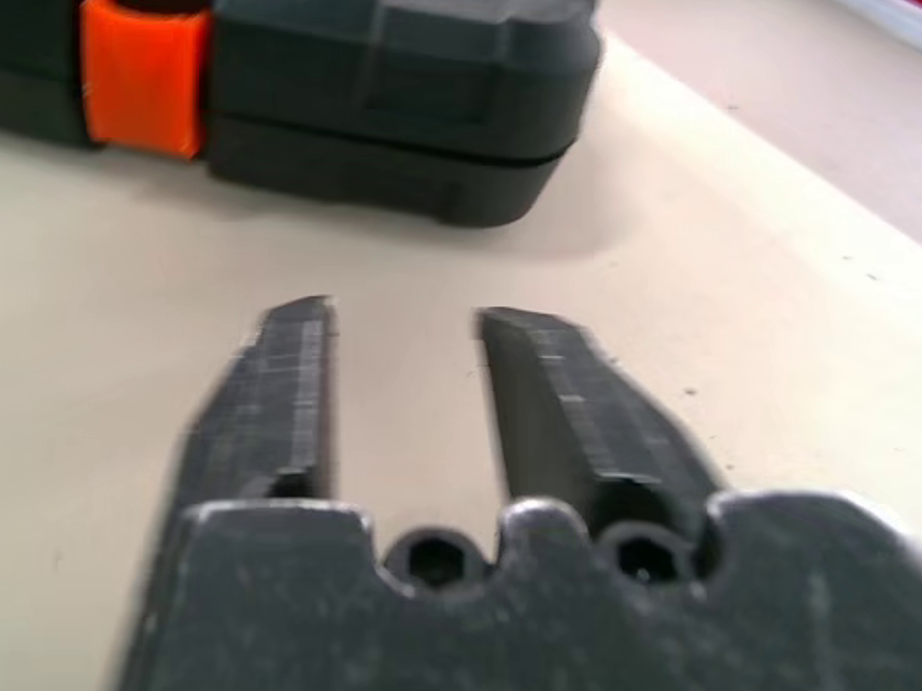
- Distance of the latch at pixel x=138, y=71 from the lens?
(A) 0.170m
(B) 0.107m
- (A) 0.170m
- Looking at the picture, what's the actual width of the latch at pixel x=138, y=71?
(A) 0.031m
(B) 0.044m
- (A) 0.031m
